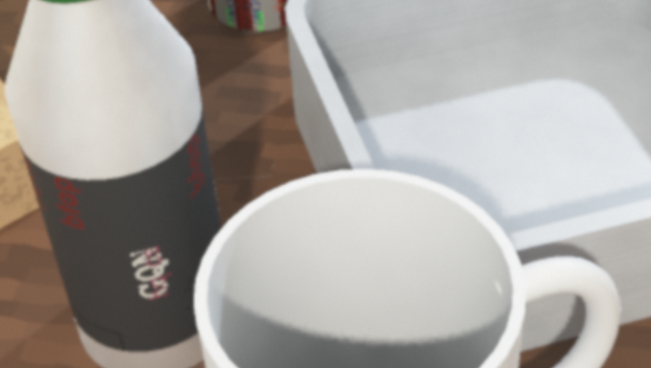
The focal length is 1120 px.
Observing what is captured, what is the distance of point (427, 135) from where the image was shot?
474 millimetres

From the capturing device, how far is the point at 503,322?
0.31m

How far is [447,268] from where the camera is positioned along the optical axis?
33.4cm

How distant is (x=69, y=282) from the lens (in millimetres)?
373

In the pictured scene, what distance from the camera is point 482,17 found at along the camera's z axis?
1.657 ft

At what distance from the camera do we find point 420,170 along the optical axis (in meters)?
0.46

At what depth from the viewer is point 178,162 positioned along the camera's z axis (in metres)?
0.34

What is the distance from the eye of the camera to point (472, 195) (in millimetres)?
447
